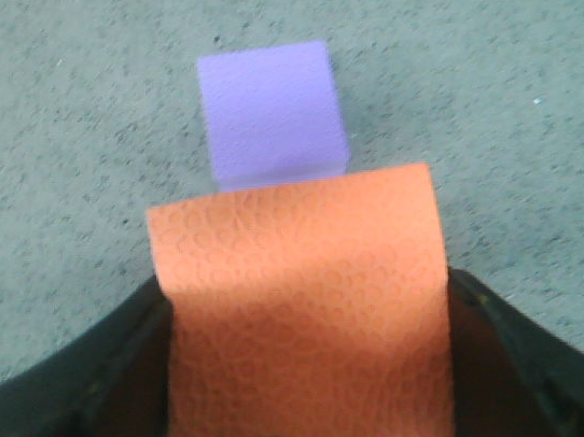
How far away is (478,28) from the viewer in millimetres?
304

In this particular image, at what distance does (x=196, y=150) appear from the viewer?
0.955 feet

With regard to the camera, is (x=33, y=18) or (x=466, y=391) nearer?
(x=466, y=391)

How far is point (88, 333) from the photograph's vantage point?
0.088 metres

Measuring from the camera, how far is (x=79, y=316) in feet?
0.901

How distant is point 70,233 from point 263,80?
0.133 metres

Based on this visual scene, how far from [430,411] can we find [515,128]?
0.228 metres

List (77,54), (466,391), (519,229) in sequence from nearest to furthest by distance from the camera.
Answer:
1. (466,391)
2. (519,229)
3. (77,54)

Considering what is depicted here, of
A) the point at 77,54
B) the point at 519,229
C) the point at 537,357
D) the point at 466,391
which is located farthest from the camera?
the point at 77,54

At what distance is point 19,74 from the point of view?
0.301 m

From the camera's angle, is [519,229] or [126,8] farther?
[126,8]

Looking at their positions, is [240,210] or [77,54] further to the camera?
[77,54]

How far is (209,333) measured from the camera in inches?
4.03

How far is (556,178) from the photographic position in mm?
285

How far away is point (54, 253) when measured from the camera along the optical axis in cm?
28.1

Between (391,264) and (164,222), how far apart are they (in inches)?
1.79

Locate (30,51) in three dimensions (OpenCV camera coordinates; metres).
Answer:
(-0.149, -0.096, 0.304)

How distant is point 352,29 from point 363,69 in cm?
2.6

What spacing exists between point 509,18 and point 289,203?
10.39 inches

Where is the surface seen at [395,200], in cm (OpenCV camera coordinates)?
(2.1, -0.4, 10.8)

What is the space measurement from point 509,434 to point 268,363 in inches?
1.69

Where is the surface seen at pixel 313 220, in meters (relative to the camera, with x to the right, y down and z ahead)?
(0.004, 0.000, 0.106)

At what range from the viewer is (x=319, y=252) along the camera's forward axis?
105 mm
